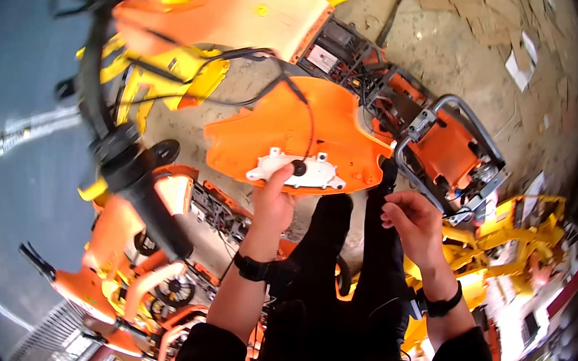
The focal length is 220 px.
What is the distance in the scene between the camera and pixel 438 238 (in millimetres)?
254

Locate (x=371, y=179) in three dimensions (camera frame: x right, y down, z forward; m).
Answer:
(0.146, -0.002, 0.371)

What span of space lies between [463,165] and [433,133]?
0.164m

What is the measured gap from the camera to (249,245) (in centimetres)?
33.1

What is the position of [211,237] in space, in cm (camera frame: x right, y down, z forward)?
(-53.0, 39.4, 141.9)

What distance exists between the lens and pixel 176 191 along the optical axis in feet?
3.222

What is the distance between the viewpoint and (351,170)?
38.3 centimetres

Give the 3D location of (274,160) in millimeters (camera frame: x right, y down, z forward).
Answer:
(-23, -32, 361)

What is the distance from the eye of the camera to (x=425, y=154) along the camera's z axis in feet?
2.229

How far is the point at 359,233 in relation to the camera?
121.0 centimetres

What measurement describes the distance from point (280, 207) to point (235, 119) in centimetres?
16.8

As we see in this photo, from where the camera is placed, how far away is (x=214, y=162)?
0.358m

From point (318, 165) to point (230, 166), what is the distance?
14.9 cm

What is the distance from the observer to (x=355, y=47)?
0.650 meters

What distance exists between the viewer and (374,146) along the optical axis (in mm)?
389
